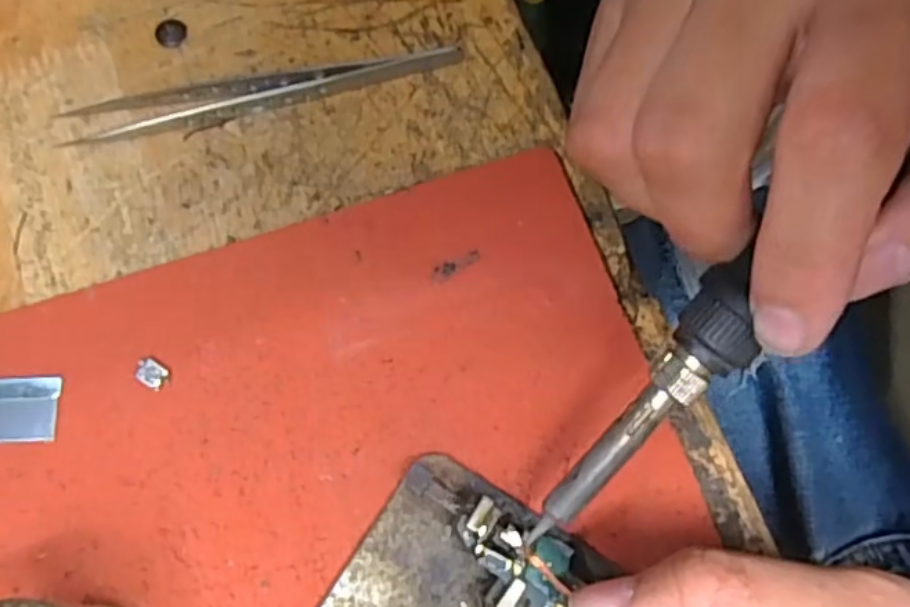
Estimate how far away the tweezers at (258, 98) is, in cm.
26.3
